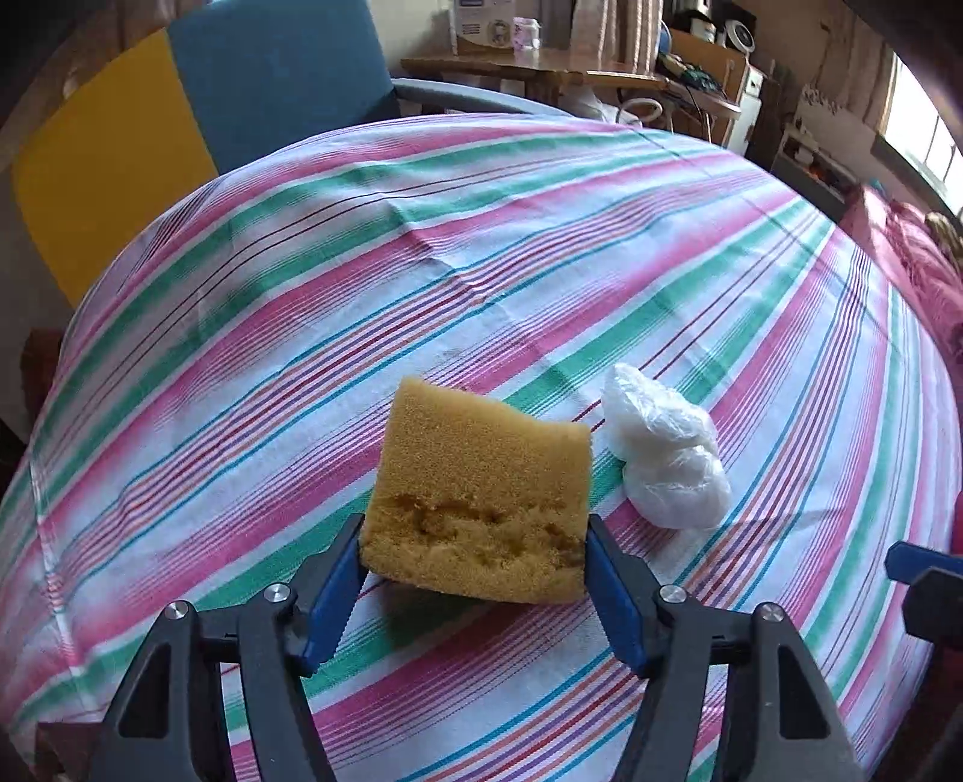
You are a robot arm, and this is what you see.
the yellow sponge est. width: 65 mm
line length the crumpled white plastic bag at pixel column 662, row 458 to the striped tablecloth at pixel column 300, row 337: 168 mm
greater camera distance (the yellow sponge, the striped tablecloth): the striped tablecloth
